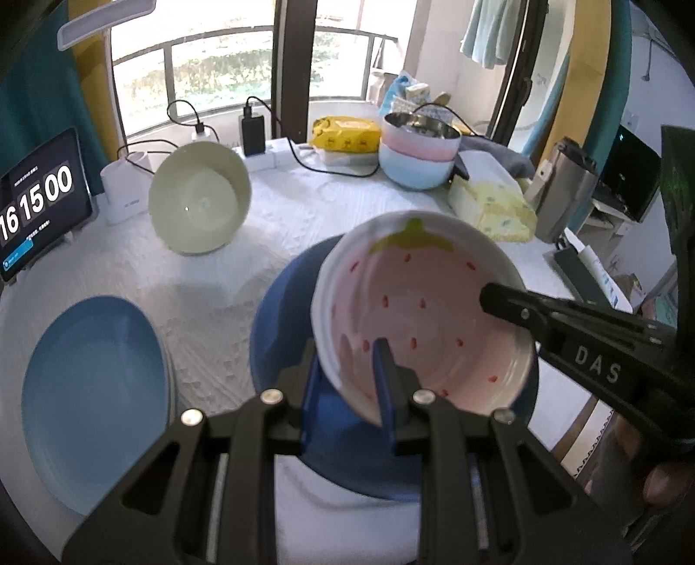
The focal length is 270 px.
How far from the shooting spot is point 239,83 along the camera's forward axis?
1.403m

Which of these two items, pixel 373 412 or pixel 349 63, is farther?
pixel 349 63

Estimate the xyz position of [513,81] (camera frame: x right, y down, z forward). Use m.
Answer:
(0.615, -0.727, 0.615)

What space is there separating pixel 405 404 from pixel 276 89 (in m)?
0.614

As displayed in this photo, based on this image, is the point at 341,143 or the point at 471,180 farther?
the point at 341,143

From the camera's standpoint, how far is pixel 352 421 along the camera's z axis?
110 mm

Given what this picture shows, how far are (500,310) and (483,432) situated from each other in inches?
3.28

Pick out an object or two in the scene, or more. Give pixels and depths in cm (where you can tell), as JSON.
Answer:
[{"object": "pale green ceramic bowl", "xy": [199, 204], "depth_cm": 27.7}, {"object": "tablet clock", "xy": [40, 204]}, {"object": "dark blue round plate", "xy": [347, 442]}, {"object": "pink strawberry-painted bowl", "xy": [417, 312], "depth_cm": 16.8}, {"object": "lighter blue plate", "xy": [95, 399]}]

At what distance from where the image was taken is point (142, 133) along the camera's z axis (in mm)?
1220

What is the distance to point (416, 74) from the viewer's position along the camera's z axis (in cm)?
170.2

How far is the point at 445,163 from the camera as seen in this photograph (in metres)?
0.329

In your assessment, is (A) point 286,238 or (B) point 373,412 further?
(A) point 286,238

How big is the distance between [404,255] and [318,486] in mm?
166

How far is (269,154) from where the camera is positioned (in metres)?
0.391

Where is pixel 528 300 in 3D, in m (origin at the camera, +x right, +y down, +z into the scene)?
(0.092, 0.010, 0.110)

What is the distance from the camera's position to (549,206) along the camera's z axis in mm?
309

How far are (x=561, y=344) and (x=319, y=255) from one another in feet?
0.456

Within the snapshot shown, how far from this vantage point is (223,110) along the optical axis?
58.04 inches
